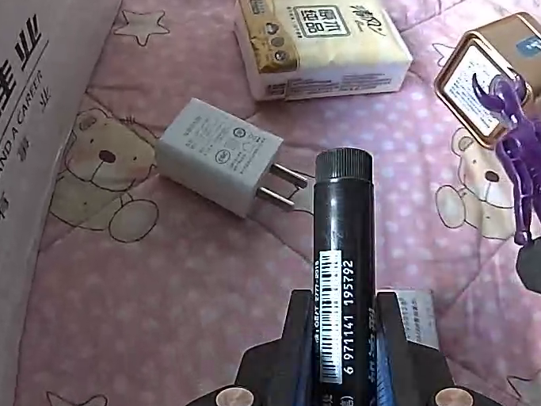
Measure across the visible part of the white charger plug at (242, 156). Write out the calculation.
Actual size ≈ 3.3 cm
Opposite edges: (219, 204), (257, 127)
Size in pixels = √((257 - 219)² + (204 - 127)²) = 86 px
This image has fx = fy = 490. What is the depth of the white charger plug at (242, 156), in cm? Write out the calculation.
Distance = focal length · actual size / size in pixels = 490 · 3.3 / 86 = 18.8 cm
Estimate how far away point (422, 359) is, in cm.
9.1
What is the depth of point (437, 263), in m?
0.197
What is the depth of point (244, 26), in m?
0.212
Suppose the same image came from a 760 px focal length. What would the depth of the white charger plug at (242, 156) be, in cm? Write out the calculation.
Distance = focal length · actual size / size in pixels = 760 · 3.3 / 86 = 29.2 cm
